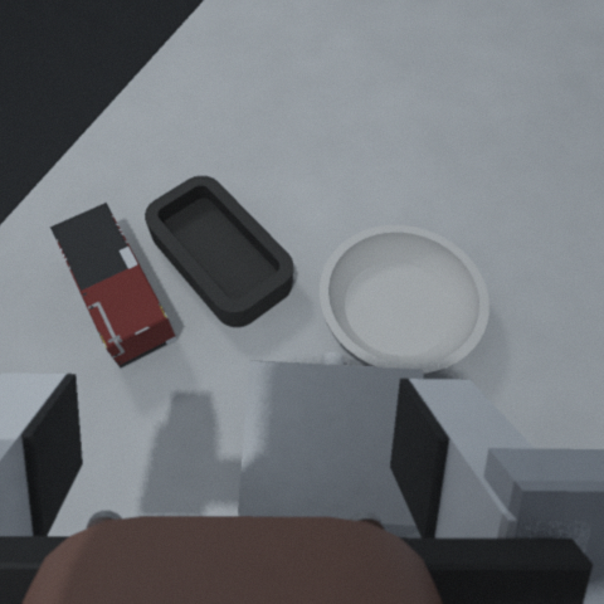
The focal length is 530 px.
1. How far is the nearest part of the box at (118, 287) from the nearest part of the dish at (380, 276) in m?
0.067
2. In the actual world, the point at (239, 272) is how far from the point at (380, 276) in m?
0.069
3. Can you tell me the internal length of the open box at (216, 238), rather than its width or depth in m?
0.066
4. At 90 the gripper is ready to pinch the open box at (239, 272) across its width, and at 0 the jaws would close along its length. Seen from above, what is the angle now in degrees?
51
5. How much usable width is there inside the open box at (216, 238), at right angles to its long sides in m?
0.030
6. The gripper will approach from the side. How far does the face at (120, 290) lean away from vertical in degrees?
90
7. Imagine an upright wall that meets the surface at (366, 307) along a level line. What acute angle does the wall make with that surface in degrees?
90
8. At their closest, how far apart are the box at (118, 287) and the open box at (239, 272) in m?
0.013
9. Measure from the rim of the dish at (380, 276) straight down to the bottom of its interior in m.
0.013
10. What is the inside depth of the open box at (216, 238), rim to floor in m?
0.011
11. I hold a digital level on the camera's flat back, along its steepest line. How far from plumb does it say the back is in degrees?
63
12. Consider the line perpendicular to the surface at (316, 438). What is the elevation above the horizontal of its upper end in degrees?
90
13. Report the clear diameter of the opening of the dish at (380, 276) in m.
0.067
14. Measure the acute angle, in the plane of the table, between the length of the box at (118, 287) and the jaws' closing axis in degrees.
61
